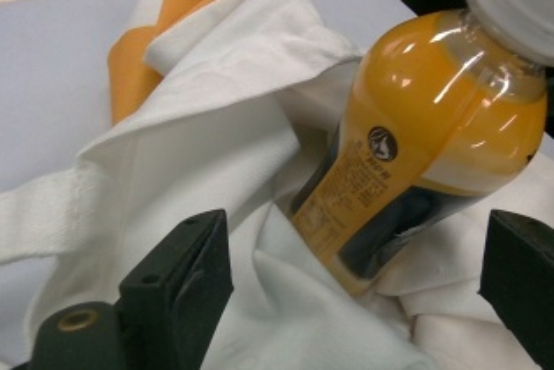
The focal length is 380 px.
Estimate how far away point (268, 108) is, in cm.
16.3
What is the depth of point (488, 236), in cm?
9.7
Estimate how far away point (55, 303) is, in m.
0.106
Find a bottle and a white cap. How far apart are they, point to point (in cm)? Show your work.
Bottle: pixel (438, 134), depth ~ 9.9 cm
White cap: pixel (542, 27), depth ~ 8.4 cm
Offset across the image ~ 2.8 cm
Depth offset = 9.9 - 8.4 = 1.5 cm
Total distance = sqrt(offset across the image**2 + depth offset**2) = sqrt(2.8**2 + 1.5**2) = 3.2 cm
